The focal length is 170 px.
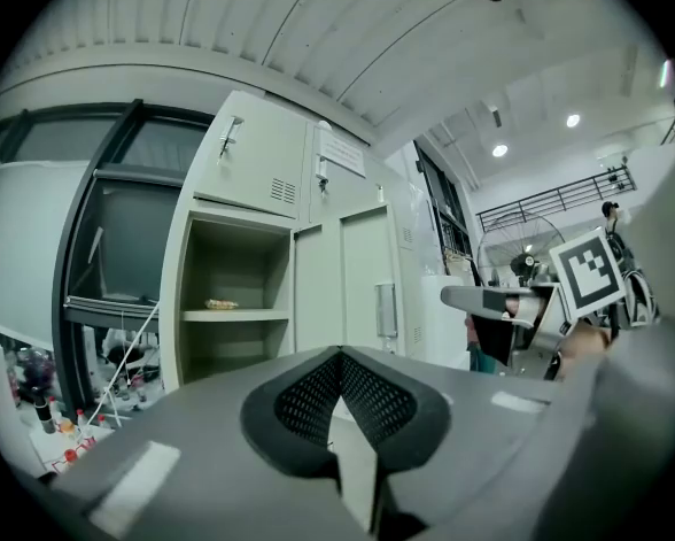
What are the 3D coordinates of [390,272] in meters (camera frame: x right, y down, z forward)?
(0.091, 0.004, 0.287)

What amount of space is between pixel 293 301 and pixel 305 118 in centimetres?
65.2

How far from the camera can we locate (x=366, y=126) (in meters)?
1.404

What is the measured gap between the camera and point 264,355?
2.246 feet

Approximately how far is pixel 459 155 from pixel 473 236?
251.2cm

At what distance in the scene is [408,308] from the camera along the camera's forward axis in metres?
0.668

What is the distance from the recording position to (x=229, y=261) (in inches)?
27.20

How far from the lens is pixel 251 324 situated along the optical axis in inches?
27.75

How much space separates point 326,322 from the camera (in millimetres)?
345

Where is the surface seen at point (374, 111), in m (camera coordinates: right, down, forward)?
(0.355, -1.559, 1.313)

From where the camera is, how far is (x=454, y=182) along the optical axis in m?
4.710

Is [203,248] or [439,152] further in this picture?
[439,152]

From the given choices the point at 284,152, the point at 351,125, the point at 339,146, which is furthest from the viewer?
the point at 351,125

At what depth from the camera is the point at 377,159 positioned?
73.8cm

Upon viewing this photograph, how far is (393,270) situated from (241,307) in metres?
0.681

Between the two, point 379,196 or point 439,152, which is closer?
point 379,196

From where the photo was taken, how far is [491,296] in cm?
13.8

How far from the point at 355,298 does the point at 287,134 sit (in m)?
0.538

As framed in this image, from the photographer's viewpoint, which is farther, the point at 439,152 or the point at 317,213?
the point at 439,152

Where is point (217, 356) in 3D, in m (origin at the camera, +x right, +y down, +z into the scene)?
(-0.491, 0.353, 0.591)

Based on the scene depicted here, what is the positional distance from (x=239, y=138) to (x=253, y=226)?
250mm

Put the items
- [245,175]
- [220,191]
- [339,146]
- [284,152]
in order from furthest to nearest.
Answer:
[339,146] > [284,152] > [245,175] > [220,191]

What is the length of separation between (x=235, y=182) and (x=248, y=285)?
1.626ft
